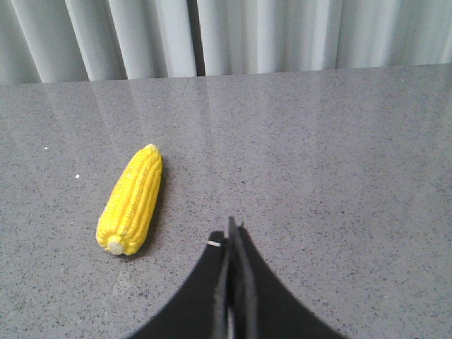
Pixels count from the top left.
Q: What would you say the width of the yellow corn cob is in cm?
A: 4.9 centimetres
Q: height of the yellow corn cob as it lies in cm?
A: 4.7 centimetres
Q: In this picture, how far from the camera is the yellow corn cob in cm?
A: 34.0 centimetres
